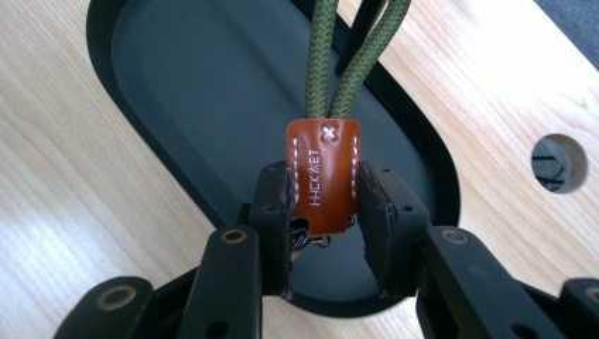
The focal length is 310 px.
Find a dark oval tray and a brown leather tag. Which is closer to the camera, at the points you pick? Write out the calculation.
Dark oval tray: at (201, 60), depth ≈ 23.0 cm
Brown leather tag: at (322, 139), depth ≈ 9.4 cm
Comparison: 9.4 < 23.0
Answer: brown leather tag
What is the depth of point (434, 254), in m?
0.067
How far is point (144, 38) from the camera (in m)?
0.229
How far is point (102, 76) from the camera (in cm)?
21.9
